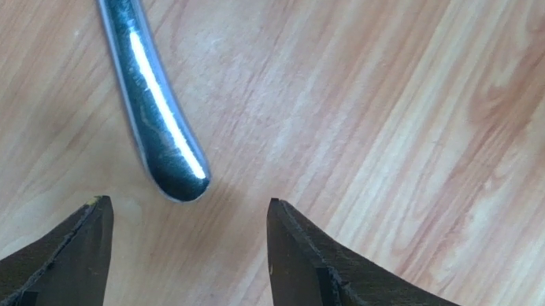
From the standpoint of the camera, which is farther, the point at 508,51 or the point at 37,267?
the point at 508,51

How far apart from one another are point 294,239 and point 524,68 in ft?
0.431

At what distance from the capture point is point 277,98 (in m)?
0.177

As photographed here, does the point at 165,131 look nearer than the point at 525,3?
Yes

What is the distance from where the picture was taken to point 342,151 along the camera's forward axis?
0.185 m

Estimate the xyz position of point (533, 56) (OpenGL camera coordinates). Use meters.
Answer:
(0.093, 0.035, -0.201)

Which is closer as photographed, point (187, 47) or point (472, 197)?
point (187, 47)

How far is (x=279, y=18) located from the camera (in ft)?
0.571

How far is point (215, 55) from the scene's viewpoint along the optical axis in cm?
16.9

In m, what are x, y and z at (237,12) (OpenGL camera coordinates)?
(-0.012, 0.047, -0.170)

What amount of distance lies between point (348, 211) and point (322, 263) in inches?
3.59

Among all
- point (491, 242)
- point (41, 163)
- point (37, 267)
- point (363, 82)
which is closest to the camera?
point (37, 267)

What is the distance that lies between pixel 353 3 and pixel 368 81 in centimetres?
2.7

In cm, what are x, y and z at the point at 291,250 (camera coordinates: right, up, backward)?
(0.4, -2.2, -11.6)

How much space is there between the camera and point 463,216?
0.658 feet

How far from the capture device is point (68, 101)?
0.158 metres

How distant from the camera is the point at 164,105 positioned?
165 millimetres

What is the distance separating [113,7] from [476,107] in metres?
0.133

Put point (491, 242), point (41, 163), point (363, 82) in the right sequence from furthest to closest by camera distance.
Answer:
1. point (491, 242)
2. point (363, 82)
3. point (41, 163)

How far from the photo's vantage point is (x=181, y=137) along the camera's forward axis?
6.59 inches

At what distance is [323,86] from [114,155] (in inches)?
2.95

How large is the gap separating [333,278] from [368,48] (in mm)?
111

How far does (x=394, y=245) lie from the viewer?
0.194m
